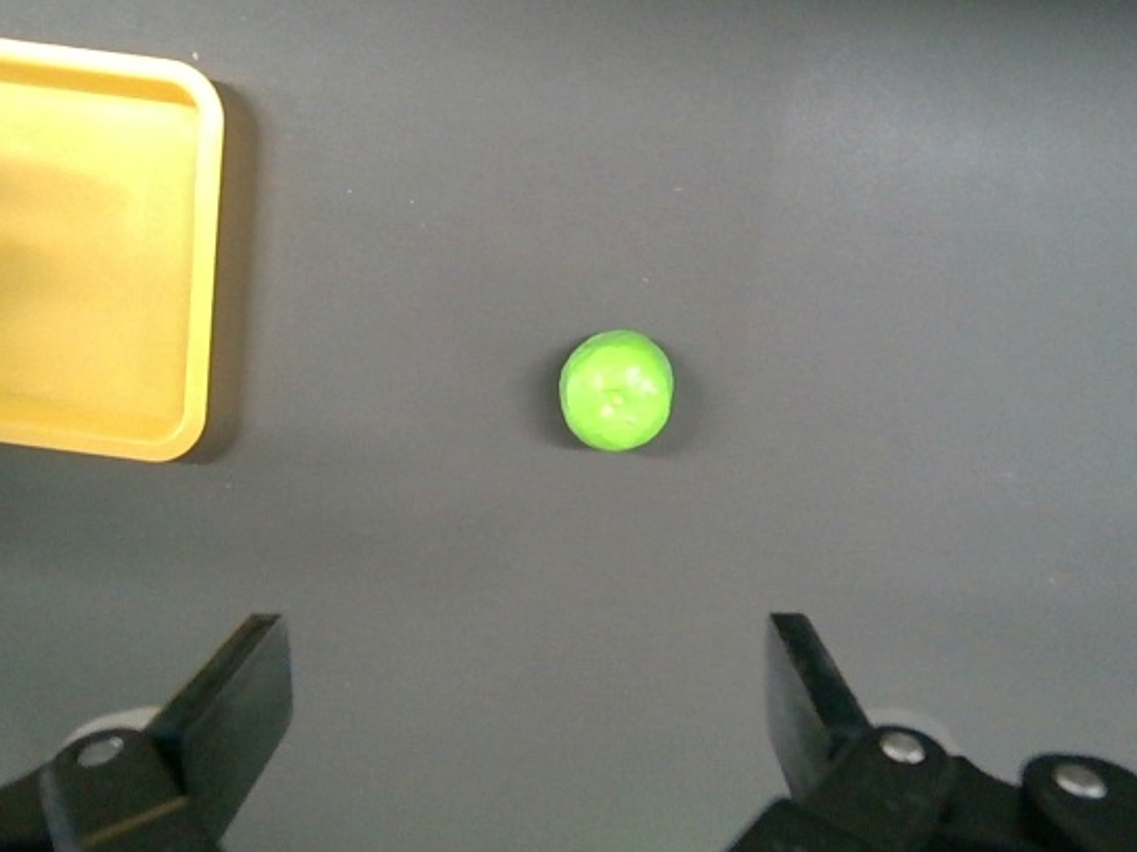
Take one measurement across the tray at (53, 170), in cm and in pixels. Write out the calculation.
Actual size ≈ 26.2 cm
Edge pixels: (34, 444), (58, 47)
Size in pixels = √((58 − 34)² + (444 − 47)²) = 398 px
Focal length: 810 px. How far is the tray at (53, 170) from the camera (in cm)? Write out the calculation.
Distance = focal length × actual size ÷ size in pixels = 810 × 26.2 ÷ 398 = 53.3 cm
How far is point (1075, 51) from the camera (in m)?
0.522
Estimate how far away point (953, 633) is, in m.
0.582
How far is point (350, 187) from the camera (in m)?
0.544
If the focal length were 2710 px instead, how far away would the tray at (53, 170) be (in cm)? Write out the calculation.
Distance = focal length × actual size ÷ size in pixels = 2710 × 26.2 ÷ 398 = 178.4 cm
